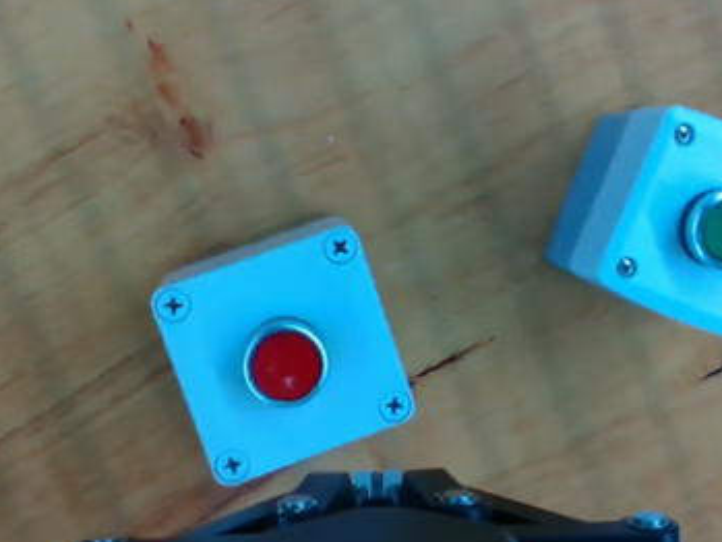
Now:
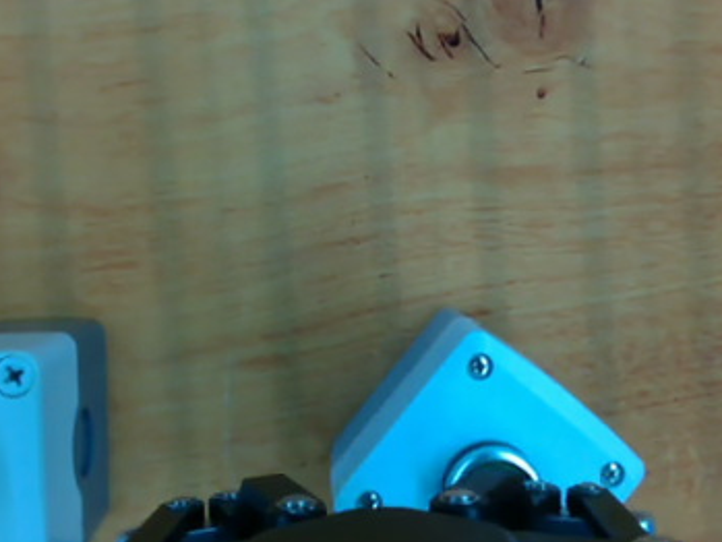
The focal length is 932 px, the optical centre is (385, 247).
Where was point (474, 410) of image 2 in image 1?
[689, 170]
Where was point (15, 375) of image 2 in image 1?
[340, 246]
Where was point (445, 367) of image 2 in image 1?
[656, 143]
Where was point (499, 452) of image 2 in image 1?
[719, 194]
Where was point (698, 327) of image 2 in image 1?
out of view
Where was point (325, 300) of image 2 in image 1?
[504, 139]
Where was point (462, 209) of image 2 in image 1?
[593, 28]
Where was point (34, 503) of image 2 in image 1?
[385, 339]
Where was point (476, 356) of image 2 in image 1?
[678, 127]
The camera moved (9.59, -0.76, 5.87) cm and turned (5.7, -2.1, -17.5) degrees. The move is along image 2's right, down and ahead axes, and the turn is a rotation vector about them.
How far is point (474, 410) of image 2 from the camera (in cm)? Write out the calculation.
Match in image 1: (689, 170)
Lens distortion: small
Without the rotation = (689, 170) rotated by (-5.7, 2.1, 17.5) degrees = (722, 363)
Shift in x = 722 - 474 = 248 px
Pixels from centre = 722 - 385 = 337 px
Depth = (focal length * move right - pixels from centre * move ahead) / shift = (932 * 9.59 - 337 * 5.87) / 248 = (8937.88 - 1978.19) / 248 = 6959.69 / 248 = 28.1 cm
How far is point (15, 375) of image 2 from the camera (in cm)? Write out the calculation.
Match in image 1: (340, 246)
Lens distortion: small
Without the rotation = (340, 246) rotated by (-5.7, 2.1, 17.5) degrees = (362, 329)
Shift in x = 362 - 15 = 347 px
Pixels from centre = 362 - 385 = -23 px
Depth = (focal length * move right - pixels from centre * move ahead) / shift = (932 * 9.59 - (-23) * 5.87) / 347 = (8937.88 - (-135.01)) / 347 = 9072.89 / 347 = 26.1 cm
